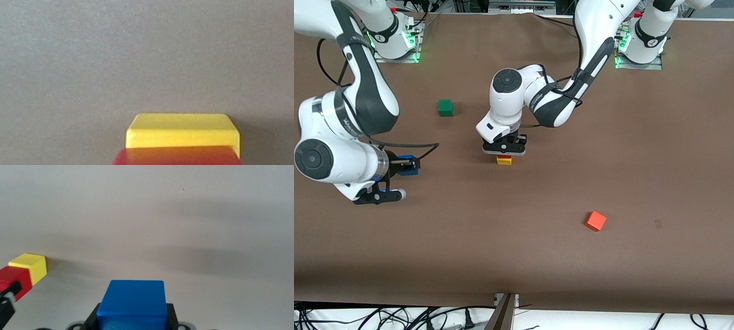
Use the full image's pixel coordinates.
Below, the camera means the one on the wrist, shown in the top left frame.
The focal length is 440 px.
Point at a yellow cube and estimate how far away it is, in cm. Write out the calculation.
Pixel: (182, 129)
Endpoints: (129, 127), (240, 136)
Apparent size = √((240 - 129)² + (136 - 127)²) = 111 px
Actual size ≈ 5.0 cm
Distance = focal length × actual size / apparent size = 440 × 5.0 / 111 = 19.8 cm
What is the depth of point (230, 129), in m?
0.200
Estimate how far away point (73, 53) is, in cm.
24.0
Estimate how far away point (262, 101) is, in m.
0.246
